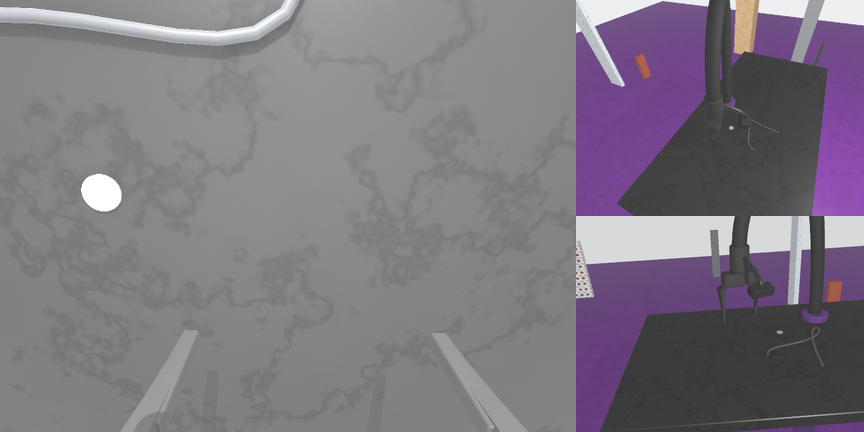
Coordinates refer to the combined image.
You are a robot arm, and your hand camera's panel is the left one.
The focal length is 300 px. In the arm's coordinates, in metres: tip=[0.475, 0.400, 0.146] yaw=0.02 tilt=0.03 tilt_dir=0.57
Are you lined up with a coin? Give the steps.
Coin: pixel (101, 193)
Where the gripper would land: (305, 277)
Error right in the picture: about -0.113 m
Error up in the picture: about 0.054 m
Picture right, in the arm's axes = (cos(yaw), sin(yaw)) = (cos(0.02), sin(0.02)) = (1.000, 0.020)
Picture up, in the arm's axes = (-sin(yaw), cos(yaw)) = (-0.020, 1.000)
Move = error right * picture right + error up * picture up = -0.113 * (1.000, 0.020) + 0.054 * (-0.020, 1.000) = (-0.114, 0.052) m
Target = tip + move = (0.475, 0.400) + (-0.114, 0.052) = (0.361, 0.452) m
Length of the move = sqrt((-0.114)^2 + 0.052^2) = 0.125 m
Lined up (within 0.02 m)? 0.125 >= 0.02, so no
